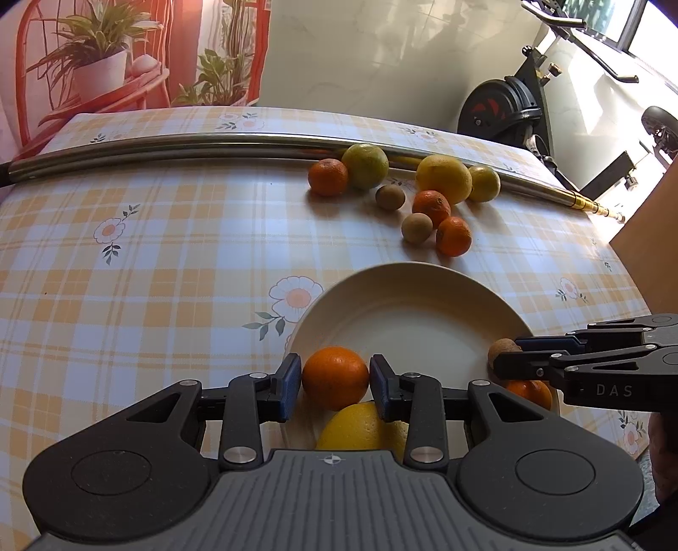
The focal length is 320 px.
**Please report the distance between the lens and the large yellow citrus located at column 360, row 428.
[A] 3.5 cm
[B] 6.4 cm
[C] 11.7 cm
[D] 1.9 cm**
C

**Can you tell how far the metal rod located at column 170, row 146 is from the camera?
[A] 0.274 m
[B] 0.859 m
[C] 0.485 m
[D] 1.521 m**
A

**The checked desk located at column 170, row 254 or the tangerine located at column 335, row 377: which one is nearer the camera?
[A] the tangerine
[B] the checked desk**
A

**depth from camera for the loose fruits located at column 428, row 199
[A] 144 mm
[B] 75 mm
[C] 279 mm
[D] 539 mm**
C

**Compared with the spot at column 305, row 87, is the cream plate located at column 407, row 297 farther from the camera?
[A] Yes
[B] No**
B

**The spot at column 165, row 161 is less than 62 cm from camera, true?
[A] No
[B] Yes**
B

